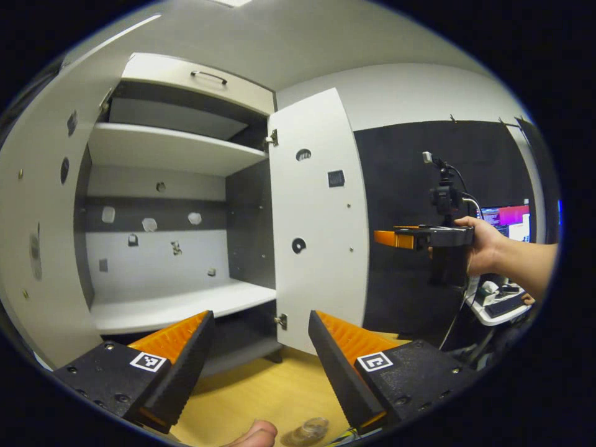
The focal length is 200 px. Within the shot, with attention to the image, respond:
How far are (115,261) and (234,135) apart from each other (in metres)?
0.636

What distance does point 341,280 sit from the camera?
1.311ft

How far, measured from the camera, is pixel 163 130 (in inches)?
12.15

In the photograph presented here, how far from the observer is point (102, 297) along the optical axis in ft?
1.016

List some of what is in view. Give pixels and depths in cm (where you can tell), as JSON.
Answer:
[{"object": "lit monitor", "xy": [509, 220]}, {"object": "wooden desk", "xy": [251, 391]}, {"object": "open white cabinet", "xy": [164, 149], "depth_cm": 37.8}]

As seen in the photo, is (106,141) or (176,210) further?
(176,210)

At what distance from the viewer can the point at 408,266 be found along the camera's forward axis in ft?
3.986

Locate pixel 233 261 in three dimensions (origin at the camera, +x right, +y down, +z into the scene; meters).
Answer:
(-0.225, 0.151, 0.659)

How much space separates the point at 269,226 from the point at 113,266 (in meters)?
0.487

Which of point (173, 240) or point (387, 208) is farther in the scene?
point (387, 208)

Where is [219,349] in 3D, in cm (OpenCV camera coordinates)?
(-19.6, 39.7, 41.0)

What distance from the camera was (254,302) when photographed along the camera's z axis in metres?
0.442

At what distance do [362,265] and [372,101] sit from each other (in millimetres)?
1568

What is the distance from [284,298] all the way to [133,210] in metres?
0.526

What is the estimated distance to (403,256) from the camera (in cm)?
124.0

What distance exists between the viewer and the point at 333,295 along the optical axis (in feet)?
1.343

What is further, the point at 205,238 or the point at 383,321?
the point at 383,321

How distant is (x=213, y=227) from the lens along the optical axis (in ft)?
2.117
